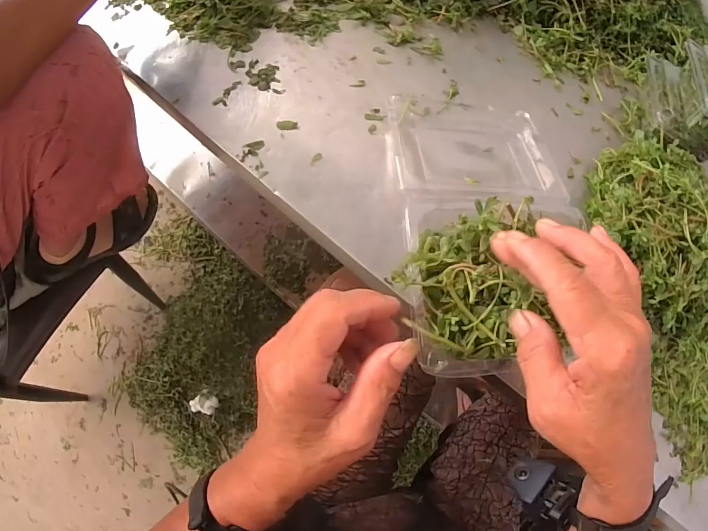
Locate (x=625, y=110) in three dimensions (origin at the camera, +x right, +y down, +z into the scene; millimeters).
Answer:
(297, -181, 391)

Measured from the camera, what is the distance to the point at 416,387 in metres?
0.452

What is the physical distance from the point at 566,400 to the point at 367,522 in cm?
26.0

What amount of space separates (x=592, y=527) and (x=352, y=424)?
0.544 feet

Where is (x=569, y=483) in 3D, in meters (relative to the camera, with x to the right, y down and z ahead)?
(0.135, 0.141, 0.227)

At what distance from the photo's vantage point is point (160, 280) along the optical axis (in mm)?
1006

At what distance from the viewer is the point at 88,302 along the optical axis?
959mm

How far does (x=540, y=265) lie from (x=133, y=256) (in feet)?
3.485

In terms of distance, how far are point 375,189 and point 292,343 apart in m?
0.147

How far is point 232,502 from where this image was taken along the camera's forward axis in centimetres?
21.9

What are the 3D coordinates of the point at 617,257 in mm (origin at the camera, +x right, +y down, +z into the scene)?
(142, -6, 202)

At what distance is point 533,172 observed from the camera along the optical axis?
317 millimetres

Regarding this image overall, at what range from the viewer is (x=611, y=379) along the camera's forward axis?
0.164m

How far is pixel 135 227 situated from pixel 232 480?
50.4 centimetres

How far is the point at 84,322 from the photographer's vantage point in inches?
37.06

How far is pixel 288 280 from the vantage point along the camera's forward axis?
2.875 feet

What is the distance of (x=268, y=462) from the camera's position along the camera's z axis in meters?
0.212
